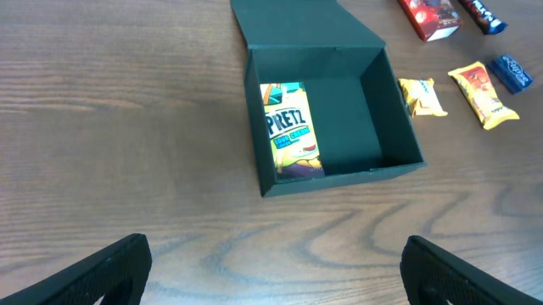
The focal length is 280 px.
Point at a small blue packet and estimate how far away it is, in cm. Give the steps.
Location: (506, 68)
Edge pixels: (497, 57), (524, 89)
Size in pixels = √((524 - 497)² + (89 - 57)²) = 42 px
True size ≈ 7.5 cm
Depth = focal length × true size / size in pixels = 280 × 7.5 / 42 = 50.0 cm
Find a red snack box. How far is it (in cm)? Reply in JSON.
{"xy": [433, 15], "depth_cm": 49.6}
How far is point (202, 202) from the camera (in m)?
0.354
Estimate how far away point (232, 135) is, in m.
0.391
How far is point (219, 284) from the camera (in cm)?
32.7
